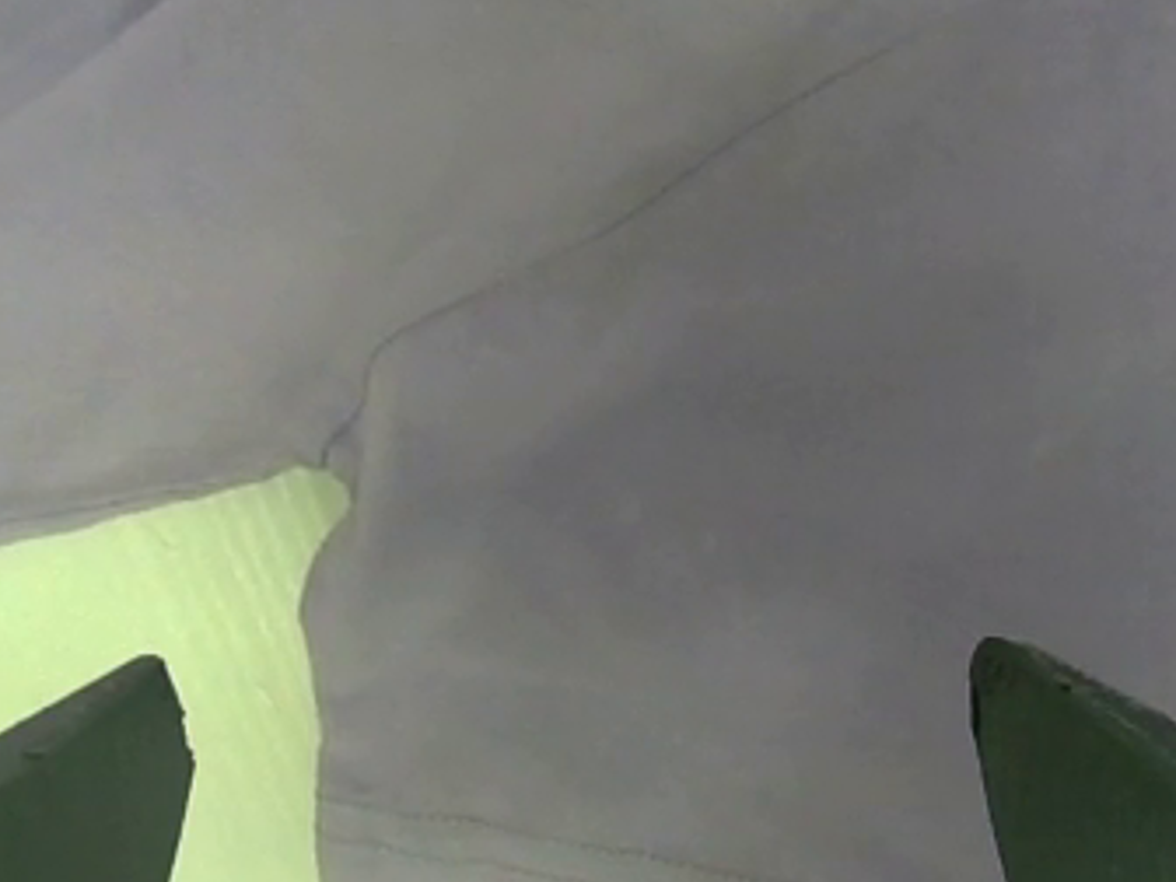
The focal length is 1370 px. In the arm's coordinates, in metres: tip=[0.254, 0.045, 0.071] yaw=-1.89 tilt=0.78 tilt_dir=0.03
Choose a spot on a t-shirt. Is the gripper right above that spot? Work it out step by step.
T-shirt: pixel (848, 166)
Where the gripper would land: (711, 572)
Error right in the picture: about 0.019 m
Error up in the picture: about 0.059 m
Picture right, in the arm's axes = (cos(yaw), sin(yaw)) = (cos(-1.89), sin(-1.89)) = (-0.314, -0.949)
Picture up, in the arm's axes = (-sin(yaw), cos(yaw)) = (0.949, -0.314)
Move = error right * picture right + error up * picture up = 0.019 * (-0.314, -0.949) + 0.059 * (0.949, -0.314) = (0.050, -0.037) m
Goal = tip + move = (0.254, 0.045) + (0.050, -0.037) = (0.304, 0.008) m
Distance to move = sqrt(0.050^2 + (-0.037)^2) = 0.062 m
Lined up (within 0.02 m)? 0.062 >= 0.02, so no
